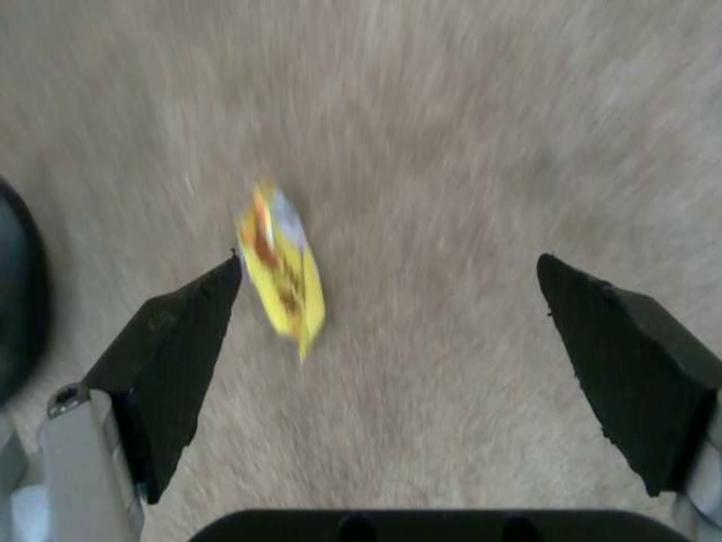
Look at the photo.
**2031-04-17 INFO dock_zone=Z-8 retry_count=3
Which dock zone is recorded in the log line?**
Z-8

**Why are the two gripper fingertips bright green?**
The gripper fingertips are not bright green; they are black.

**What is the true 3D distance from the spot at pixel (87,356) to the yellow wrapper near (283,272) in millimetres? Roughly is fine.**
222

**From where this photo was taken, how far away is the spot at pixel (273,86) in millimetres? Roughly is fine.**
305

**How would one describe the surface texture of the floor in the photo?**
Soft and fibrous, like carpet

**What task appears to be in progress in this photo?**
The gripper appears to be positioned to pick up a small packet from the floor.

**How far is the spot at pixel (294,42) located from the spot at pixel (717,441) in millimetres? Roughly is fine.**
314

